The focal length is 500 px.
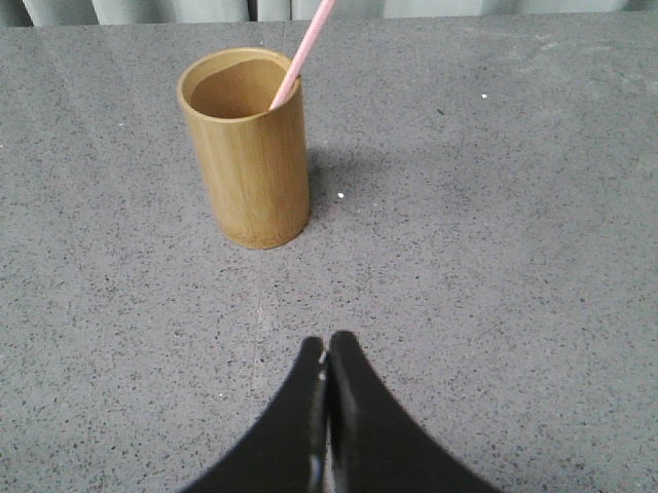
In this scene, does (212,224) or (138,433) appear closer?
(138,433)

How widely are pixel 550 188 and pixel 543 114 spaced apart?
0.347 feet

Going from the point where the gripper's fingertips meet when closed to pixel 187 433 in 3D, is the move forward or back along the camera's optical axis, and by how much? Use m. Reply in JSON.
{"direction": "forward", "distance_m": 0.200}

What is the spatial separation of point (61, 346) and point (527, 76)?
51.5 centimetres

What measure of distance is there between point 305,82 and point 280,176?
0.241 m

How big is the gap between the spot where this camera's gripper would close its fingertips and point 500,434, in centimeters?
24.0

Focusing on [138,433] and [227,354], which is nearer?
[138,433]

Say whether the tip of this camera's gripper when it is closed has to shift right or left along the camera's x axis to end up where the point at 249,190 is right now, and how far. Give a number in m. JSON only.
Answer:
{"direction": "left", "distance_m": 0.056}

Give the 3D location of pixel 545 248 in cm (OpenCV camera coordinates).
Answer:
(17.4, 1.1, 40.4)

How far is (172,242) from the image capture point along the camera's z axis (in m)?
0.413

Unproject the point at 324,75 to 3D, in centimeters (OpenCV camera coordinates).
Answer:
(-0.1, -17.7, 56.3)

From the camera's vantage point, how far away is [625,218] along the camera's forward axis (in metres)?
0.422

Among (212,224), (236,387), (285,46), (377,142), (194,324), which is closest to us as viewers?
(236,387)

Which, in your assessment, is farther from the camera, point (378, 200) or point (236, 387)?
point (378, 200)

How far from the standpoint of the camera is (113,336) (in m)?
0.360

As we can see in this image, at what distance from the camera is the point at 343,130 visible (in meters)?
0.502

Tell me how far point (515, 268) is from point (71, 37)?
1.884ft

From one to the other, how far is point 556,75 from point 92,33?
546 mm

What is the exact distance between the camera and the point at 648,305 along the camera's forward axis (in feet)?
1.211

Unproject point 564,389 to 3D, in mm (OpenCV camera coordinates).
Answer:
(155, 100, 330)

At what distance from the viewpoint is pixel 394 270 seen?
39.2 centimetres

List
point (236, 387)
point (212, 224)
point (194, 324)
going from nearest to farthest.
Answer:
point (236, 387), point (194, 324), point (212, 224)

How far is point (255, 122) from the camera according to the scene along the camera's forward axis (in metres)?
0.308

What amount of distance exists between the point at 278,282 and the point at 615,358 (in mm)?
239

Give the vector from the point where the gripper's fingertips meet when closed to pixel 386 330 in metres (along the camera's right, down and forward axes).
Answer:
(0.040, 0.036, 0.243)

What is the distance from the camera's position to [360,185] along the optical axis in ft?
1.483

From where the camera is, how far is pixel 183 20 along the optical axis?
2.161ft
